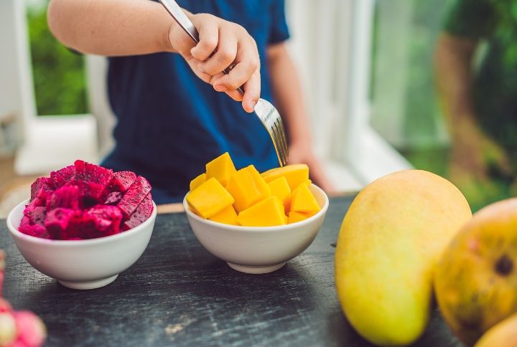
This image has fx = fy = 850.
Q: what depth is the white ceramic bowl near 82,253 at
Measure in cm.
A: The camera is 65.8 cm from the white ceramic bowl near 82,253.
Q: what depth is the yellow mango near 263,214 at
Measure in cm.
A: The camera is 69.3 cm from the yellow mango near 263,214.
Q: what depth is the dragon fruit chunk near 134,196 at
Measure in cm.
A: The camera is 69.1 cm from the dragon fruit chunk near 134,196.
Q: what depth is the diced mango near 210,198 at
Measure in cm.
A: The camera is 69.9 cm from the diced mango near 210,198.
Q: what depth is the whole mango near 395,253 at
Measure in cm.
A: The camera is 62.5 cm from the whole mango near 395,253.
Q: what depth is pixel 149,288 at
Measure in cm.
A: The camera is 70.4 cm from pixel 149,288.
